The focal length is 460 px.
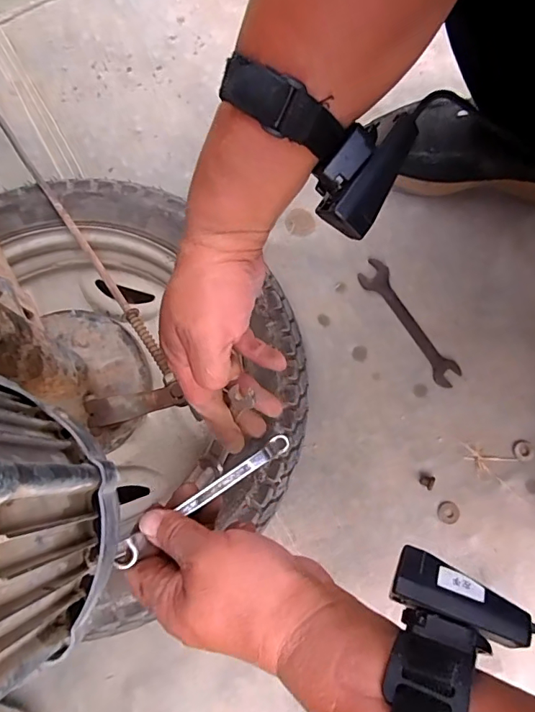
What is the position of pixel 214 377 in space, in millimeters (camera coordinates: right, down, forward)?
(-33, 14, 287)

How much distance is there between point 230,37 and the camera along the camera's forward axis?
0.602 m

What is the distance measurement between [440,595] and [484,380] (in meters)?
0.311

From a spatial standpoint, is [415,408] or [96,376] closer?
[96,376]

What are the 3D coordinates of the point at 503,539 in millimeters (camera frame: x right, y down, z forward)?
(244, 191, 461)

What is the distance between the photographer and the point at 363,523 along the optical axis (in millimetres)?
470

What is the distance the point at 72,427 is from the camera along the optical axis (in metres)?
0.218

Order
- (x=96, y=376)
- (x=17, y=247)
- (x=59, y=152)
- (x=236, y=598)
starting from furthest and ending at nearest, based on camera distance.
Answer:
(x=59, y=152) > (x=17, y=247) > (x=96, y=376) > (x=236, y=598)

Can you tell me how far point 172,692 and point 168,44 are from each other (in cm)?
75.4

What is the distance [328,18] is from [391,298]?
1.106 feet

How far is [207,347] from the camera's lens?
0.275 meters

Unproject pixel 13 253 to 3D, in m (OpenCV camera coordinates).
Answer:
(-0.255, -0.103, 0.483)

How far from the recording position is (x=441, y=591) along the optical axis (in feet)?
0.779

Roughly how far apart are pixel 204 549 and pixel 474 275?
0.420m

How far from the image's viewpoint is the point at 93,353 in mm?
443

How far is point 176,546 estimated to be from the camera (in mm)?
269

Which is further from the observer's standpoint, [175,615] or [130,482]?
[130,482]

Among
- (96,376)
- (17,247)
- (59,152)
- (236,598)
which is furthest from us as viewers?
(59,152)

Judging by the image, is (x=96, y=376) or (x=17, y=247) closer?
(x=96, y=376)

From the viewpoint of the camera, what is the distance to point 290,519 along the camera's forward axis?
0.480 meters

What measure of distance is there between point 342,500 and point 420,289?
9.82 inches

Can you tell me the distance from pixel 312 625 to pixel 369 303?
1.193 ft

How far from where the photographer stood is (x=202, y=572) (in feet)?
0.811
